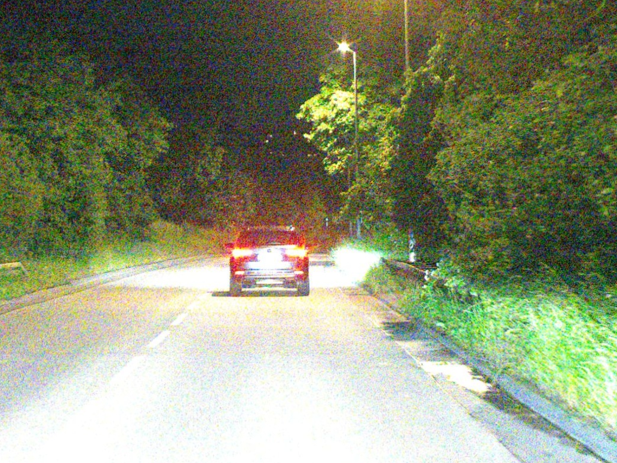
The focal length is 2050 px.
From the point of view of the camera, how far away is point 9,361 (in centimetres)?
2381

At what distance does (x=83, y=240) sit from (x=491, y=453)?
44585mm

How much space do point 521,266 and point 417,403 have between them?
1.54 meters

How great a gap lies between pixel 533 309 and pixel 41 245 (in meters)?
32.8

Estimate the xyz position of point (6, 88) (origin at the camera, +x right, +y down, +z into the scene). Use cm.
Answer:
(-853, -403, 5780)

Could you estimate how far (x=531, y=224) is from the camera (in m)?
18.4

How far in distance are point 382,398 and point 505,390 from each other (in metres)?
1.26

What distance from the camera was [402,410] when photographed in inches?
700

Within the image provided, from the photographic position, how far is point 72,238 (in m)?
57.0

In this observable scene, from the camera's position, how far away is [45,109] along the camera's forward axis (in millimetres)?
57679

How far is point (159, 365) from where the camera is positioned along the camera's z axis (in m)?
23.1

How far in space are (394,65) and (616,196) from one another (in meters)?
61.7

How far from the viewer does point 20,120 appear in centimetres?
5680

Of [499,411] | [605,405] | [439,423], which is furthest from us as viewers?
[499,411]

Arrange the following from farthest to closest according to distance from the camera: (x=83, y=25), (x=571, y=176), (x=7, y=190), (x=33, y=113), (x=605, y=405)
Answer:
(x=83, y=25)
(x=33, y=113)
(x=7, y=190)
(x=571, y=176)
(x=605, y=405)

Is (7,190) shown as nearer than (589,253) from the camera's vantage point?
No

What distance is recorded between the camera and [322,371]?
2215cm

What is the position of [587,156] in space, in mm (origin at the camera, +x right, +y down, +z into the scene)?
(2616, -700, 19234)

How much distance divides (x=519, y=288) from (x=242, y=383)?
322 centimetres

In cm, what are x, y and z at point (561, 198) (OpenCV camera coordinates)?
(232, -30, 1881)

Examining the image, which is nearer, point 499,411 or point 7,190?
point 499,411

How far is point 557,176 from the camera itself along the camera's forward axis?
61.3 ft

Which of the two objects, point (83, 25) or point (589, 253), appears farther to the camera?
point (83, 25)
